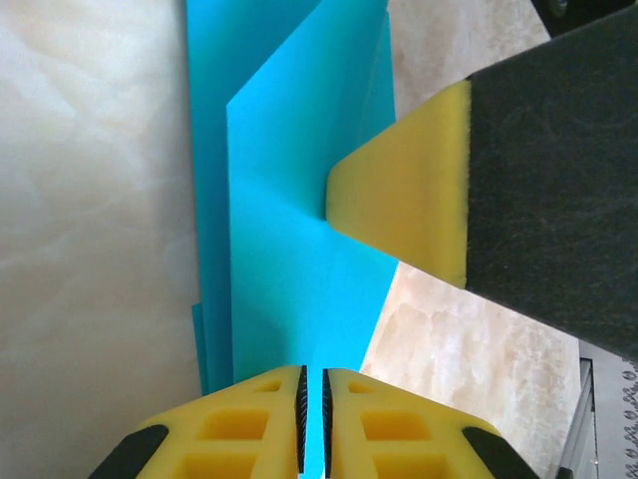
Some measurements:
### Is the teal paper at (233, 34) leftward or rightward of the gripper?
left

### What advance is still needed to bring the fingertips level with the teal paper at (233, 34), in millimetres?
37

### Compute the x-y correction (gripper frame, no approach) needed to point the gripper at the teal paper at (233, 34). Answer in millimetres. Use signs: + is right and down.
[-20, -76]

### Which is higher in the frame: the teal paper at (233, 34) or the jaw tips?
the teal paper at (233, 34)

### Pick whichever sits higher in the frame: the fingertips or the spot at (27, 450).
the fingertips

